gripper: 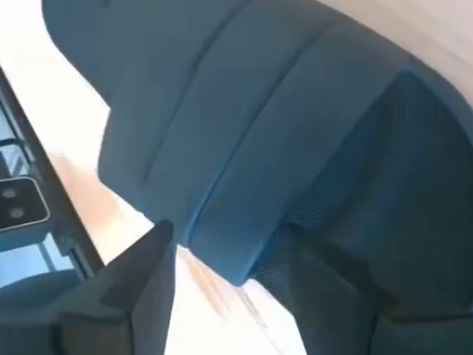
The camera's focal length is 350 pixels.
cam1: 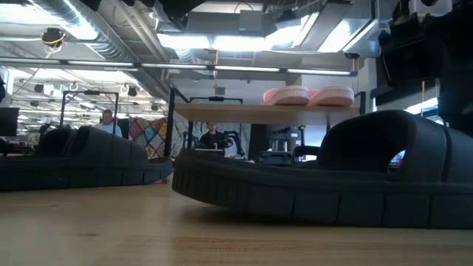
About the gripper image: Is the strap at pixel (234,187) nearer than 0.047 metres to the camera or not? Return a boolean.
false

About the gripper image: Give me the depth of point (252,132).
~0.109 metres

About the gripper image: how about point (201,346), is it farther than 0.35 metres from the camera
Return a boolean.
false

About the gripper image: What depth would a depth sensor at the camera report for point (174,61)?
~0.116 metres

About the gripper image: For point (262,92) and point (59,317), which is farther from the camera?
point (262,92)

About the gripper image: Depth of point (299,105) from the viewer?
~0.104 metres

